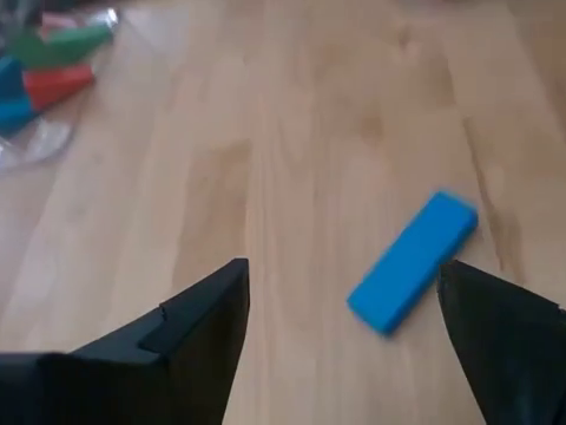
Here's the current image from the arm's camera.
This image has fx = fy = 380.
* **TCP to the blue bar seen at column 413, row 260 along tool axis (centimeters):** 7
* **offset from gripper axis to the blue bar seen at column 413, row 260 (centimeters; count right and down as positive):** [+4, +3]
